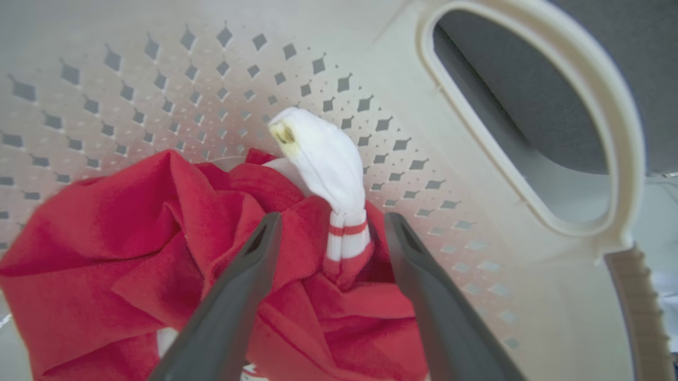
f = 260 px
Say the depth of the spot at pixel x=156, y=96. That's 4.0 in.
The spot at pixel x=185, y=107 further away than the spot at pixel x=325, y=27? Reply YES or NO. YES.
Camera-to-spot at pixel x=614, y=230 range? About 3.3 in.
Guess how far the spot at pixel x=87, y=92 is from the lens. That's 3.2 in.
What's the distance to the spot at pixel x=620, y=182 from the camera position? I'd estimate 3.1 in.
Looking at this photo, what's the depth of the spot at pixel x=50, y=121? The depth is 3.1 in.
